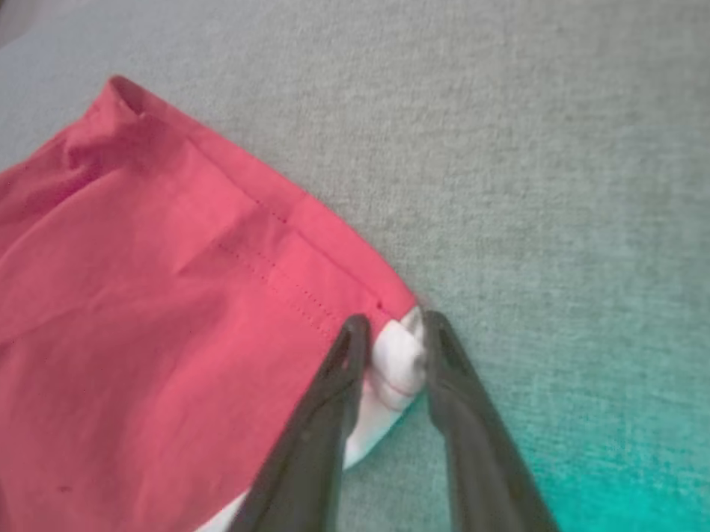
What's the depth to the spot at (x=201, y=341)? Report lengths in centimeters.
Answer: 12.1 centimeters.
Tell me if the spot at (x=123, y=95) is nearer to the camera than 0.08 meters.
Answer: No.
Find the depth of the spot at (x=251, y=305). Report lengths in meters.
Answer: 0.116 meters.
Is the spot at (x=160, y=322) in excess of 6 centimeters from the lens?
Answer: Yes.
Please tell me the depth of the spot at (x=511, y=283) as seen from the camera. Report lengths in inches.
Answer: 3.3 inches.
